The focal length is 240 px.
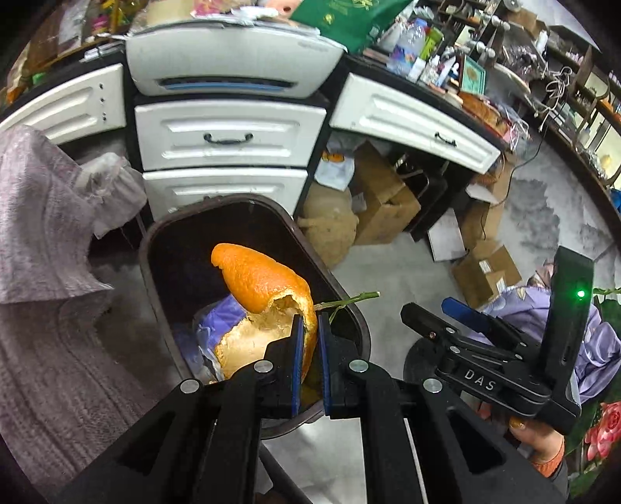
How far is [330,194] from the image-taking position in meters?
0.857

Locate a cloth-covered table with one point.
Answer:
(35,271)

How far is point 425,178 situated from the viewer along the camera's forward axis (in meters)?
0.931

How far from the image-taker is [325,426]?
2.105 feet

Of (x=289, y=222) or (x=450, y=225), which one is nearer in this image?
(x=289, y=222)

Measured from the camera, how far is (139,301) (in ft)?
2.229

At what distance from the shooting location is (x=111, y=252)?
723mm

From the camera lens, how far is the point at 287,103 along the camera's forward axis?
43.3 cm

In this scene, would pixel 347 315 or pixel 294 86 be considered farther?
pixel 294 86

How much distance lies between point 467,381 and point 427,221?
120.2 centimetres

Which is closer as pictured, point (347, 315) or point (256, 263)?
point (256, 263)

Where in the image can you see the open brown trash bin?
(155, 271)

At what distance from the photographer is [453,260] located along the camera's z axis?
1306mm

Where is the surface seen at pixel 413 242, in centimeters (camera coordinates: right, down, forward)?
(56.9, -9.9, 125.0)

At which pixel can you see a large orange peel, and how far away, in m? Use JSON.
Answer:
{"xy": [264, 287], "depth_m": 0.113}

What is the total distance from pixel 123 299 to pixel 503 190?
1918 millimetres

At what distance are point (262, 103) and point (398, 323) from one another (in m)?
0.918

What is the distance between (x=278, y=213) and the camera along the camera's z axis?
0.334 m

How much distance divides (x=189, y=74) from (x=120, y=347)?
0.810 m

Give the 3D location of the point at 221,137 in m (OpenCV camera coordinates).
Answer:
(-0.201, -0.275, 0.455)
